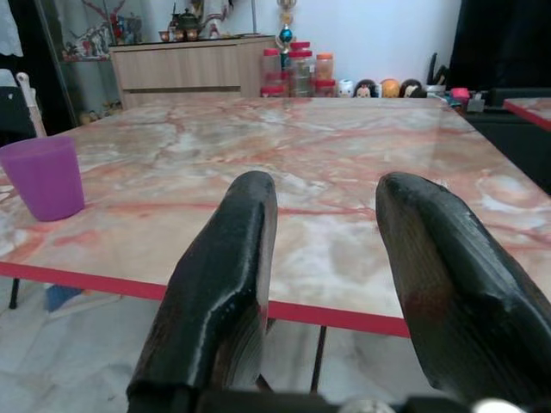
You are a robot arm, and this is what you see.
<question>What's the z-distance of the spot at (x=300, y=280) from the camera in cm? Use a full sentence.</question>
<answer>The camera's distance to the spot at (x=300, y=280) comes out to 27.0 cm.</answer>
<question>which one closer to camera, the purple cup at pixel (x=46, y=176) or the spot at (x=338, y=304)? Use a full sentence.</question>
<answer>Between the purple cup at pixel (x=46, y=176) and the spot at (x=338, y=304), the one that comes first in depth is the spot at (x=338, y=304).</answer>
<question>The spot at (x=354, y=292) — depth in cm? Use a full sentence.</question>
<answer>The image puts the spot at (x=354, y=292) at a depth of 25.6 cm.</answer>
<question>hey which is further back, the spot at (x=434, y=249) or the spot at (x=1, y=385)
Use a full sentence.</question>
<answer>Of the spot at (x=434, y=249) and the spot at (x=1, y=385), the more distant from the viewpoint is the spot at (x=1, y=385).</answer>
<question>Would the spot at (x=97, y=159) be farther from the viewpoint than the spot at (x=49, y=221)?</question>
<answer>yes</answer>
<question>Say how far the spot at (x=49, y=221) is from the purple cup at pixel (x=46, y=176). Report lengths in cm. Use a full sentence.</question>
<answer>The 3D distance between the spot at (x=49, y=221) and the purple cup at pixel (x=46, y=176) comes to 5.6 cm.</answer>
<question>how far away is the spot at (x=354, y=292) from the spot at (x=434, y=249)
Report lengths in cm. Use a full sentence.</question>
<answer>The estimated distance from the spot at (x=354, y=292) to the spot at (x=434, y=249) is 20.2 cm.</answer>
